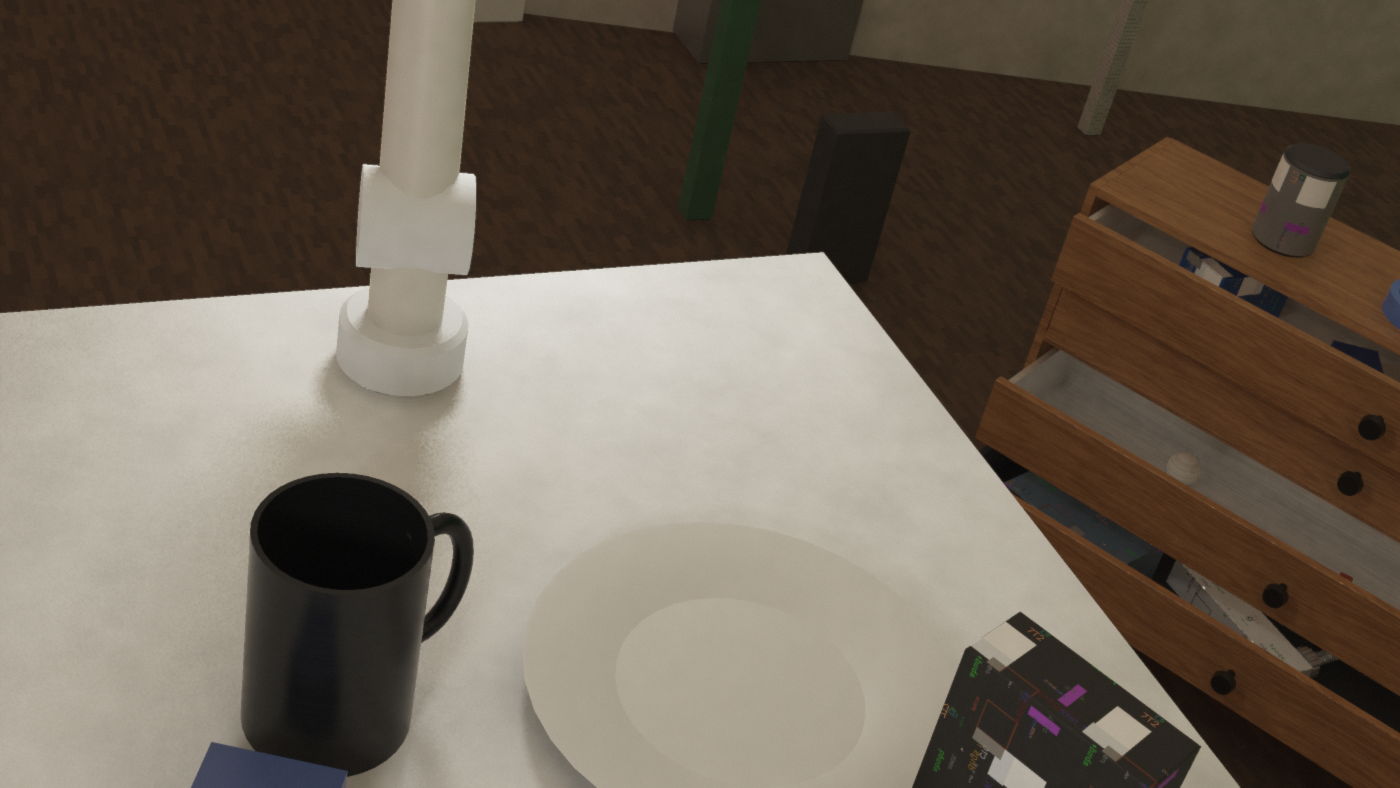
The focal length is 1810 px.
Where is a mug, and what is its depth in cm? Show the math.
Pixel: (341, 643)
Endpoints: (301, 760), (379, 480)
Span in the image = √((379 − 301)² + (760 − 480)²) = 291 px
Actual span ≈ 12.8 cm
Depth = focal length × actual span / span in the image = 1810 × 12.8 / 291 = 79.6 cm
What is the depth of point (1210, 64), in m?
3.57
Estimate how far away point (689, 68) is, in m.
3.31
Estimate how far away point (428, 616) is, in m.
0.86
